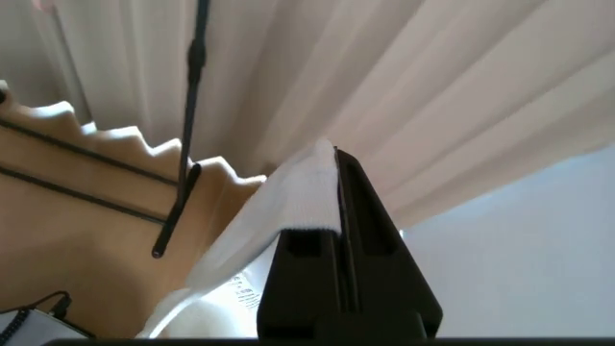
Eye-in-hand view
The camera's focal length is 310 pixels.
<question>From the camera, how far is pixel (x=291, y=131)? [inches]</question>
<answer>Roughly 42.6 in from the viewpoint.</answer>
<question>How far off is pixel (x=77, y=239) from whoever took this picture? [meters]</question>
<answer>It's 1.059 m away.</answer>
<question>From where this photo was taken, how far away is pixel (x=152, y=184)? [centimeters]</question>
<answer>About 123.6 cm.</answer>
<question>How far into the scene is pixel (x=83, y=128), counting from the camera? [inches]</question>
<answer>The camera is 48.3 in from pixel (x=83, y=128).</answer>
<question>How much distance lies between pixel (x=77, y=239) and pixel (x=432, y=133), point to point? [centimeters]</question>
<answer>It's about 121.9 cm.</answer>
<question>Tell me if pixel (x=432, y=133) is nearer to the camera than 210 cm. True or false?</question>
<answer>True</answer>
